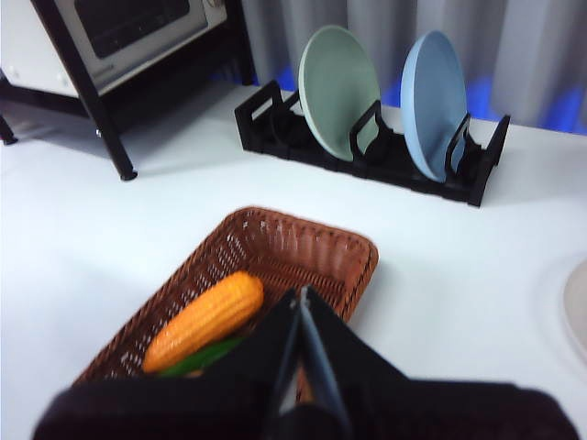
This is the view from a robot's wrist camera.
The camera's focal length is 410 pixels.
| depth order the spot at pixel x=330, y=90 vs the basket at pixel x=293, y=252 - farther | The spot at pixel x=330, y=90 |
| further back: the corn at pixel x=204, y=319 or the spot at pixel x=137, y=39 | The spot at pixel x=137, y=39 |
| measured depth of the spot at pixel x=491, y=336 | 16.8 in |
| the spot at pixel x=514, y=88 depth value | 26.8 in |
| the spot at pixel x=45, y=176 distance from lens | 29.3 in |
